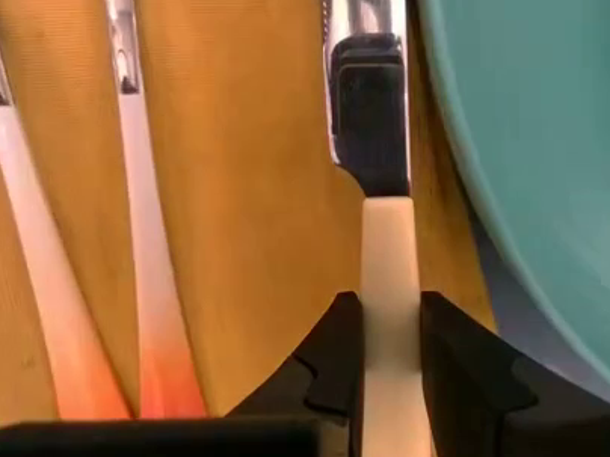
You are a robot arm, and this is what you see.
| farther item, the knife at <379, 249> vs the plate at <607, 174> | The plate |
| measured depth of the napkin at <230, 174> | 0.115 meters |
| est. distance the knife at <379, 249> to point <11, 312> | 0.081 meters |
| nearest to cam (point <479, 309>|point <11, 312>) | Point <11, 312> |
